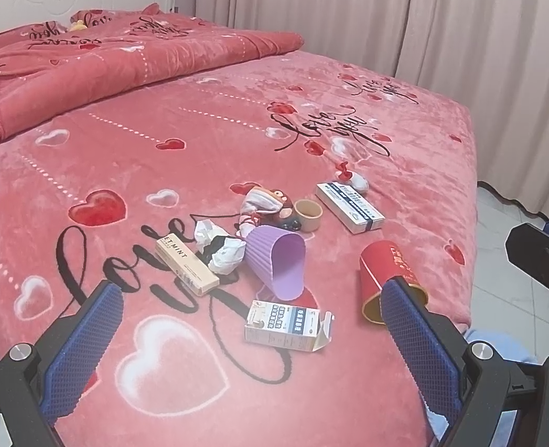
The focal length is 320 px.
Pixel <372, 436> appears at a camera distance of 23.4 cm.
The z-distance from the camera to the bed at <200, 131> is 67.1 cm.
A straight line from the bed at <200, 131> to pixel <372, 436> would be 63.6 cm long.
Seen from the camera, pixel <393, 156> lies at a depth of 69.0 cm.
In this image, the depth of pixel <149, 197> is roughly 46.2 cm.
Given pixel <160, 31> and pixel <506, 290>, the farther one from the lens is pixel <160, 31>.
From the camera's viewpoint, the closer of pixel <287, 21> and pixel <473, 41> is pixel <473, 41>.
